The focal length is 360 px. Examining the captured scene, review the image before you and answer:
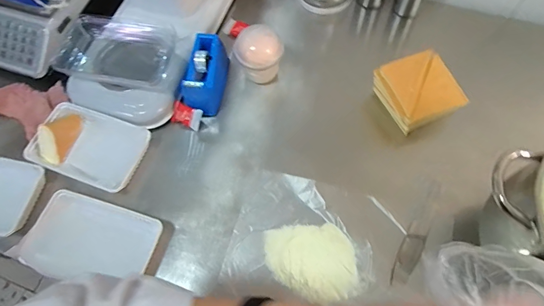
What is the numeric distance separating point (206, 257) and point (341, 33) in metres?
0.651

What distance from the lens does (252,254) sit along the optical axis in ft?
1.945

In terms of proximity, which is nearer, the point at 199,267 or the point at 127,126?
the point at 199,267

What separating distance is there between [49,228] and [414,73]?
681mm

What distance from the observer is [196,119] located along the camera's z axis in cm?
68.3

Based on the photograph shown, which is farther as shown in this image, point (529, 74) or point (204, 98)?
point (529, 74)

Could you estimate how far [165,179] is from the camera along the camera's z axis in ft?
2.175

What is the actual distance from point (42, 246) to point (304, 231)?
1.396 feet

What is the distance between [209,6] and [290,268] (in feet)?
1.837

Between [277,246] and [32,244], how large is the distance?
39.4 centimetres

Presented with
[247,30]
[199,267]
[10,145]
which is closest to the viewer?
[199,267]

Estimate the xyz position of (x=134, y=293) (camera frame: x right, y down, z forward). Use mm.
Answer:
(-123, 125, 321)

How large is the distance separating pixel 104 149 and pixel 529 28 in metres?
0.923

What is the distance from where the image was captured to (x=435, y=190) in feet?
2.040

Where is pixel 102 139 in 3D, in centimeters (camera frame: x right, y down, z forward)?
(-32.1, -2.6, 67.9)

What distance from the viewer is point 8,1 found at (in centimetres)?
68.3

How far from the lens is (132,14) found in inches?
30.61

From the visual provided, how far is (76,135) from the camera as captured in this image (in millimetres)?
662

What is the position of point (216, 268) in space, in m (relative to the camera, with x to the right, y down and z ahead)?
(-0.090, 0.186, 0.583)

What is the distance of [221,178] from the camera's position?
0.652 meters

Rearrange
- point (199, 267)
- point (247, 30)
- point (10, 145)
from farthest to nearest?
point (10, 145) → point (247, 30) → point (199, 267)

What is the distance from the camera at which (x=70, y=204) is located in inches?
24.07

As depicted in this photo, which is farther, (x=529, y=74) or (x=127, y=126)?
(x=529, y=74)
